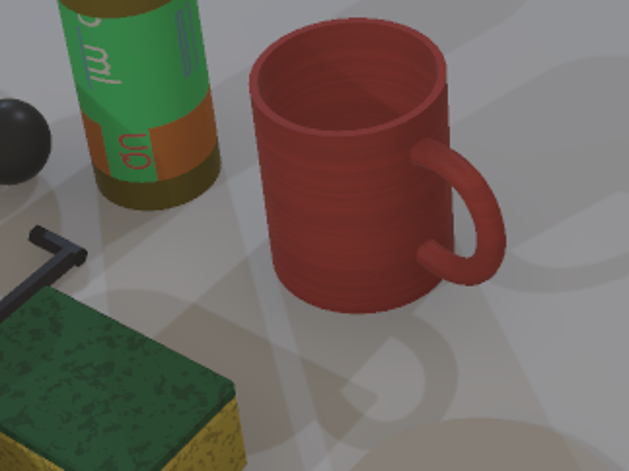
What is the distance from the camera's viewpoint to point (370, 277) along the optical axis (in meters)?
0.62

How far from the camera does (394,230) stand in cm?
60.9

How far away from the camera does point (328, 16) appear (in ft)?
2.54

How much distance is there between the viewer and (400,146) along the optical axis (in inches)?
23.09

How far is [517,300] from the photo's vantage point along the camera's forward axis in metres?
0.63

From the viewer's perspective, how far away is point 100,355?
22.45 inches

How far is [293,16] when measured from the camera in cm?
77.8

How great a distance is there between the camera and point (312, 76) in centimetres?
63.9

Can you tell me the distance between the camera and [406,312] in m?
0.63
